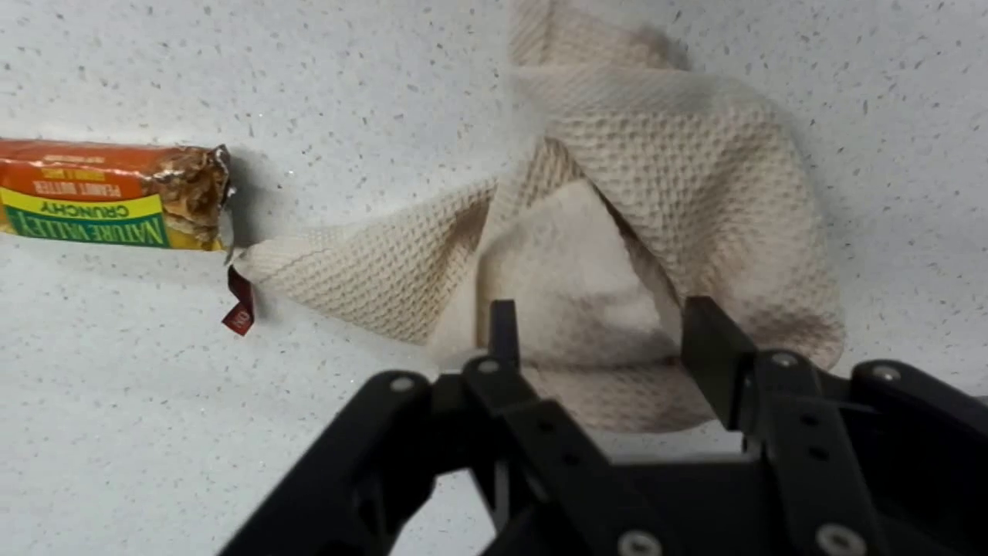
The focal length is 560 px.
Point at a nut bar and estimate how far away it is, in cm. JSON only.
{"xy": [87, 191], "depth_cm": 23.3}
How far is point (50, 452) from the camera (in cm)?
33.5
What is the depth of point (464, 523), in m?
0.361
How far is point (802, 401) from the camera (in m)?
0.099
